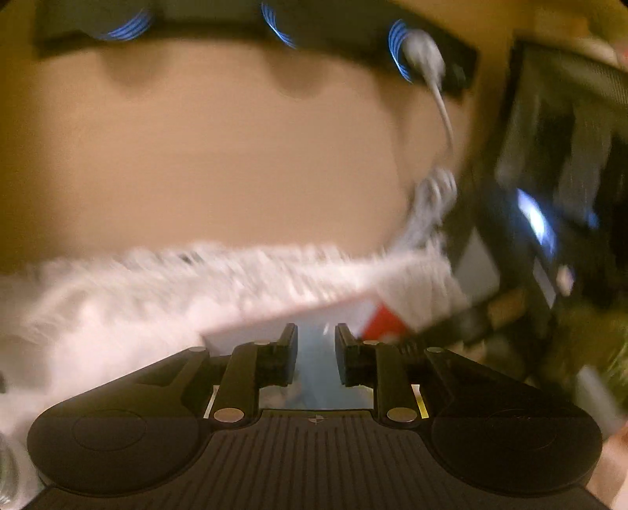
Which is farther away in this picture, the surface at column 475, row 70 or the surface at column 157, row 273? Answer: the surface at column 475, row 70
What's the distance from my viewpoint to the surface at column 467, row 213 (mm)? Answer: about 378 millimetres
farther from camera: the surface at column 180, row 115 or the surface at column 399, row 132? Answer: the surface at column 399, row 132
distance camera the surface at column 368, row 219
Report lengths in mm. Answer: about 380 millimetres
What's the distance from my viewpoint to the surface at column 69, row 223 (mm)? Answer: about 203 millimetres
